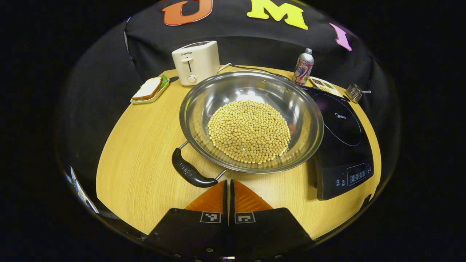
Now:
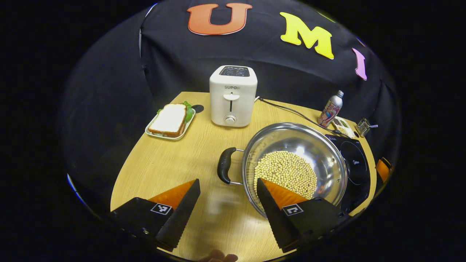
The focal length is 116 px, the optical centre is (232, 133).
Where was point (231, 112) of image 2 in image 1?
[191, 72]
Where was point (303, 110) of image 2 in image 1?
[277, 71]
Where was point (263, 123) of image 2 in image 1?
hidden
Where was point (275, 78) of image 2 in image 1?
[248, 48]
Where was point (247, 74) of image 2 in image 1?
[206, 43]
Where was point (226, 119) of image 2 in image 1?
[188, 78]
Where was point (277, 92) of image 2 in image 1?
[253, 61]
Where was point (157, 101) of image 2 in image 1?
hidden
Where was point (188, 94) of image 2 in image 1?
[169, 72]
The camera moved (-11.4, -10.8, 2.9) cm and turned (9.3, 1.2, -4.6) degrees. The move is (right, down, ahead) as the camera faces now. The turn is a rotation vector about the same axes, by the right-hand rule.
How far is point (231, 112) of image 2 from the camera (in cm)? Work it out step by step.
Match in image 1: (191, 72)
Lens distortion: too large to triangulate
Estimated depth ≈ 30.0 cm
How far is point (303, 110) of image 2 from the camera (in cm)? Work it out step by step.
Match in image 1: (277, 71)
Lens distortion: too large to triangulate
Estimated depth ≈ 47.2 cm
